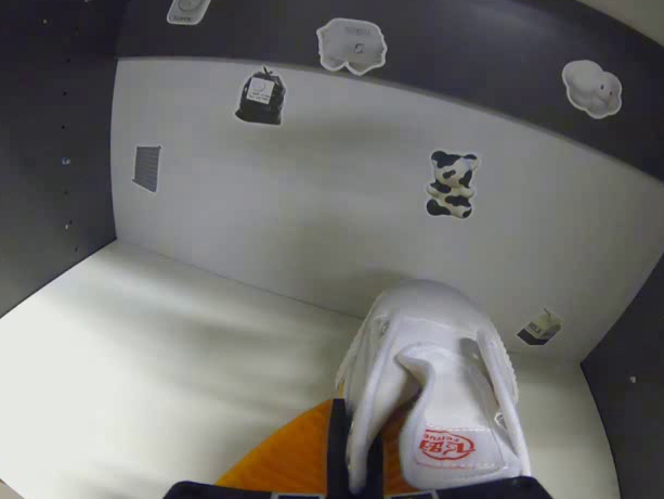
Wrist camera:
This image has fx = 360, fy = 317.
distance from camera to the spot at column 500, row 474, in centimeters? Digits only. 7.1
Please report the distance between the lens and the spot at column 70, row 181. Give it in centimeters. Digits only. 22.7
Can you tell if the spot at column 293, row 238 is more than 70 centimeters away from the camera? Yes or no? no
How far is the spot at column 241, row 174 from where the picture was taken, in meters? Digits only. 0.245
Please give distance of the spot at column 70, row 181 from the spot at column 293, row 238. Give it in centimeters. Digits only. 20.5
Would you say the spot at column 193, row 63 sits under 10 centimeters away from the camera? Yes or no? no
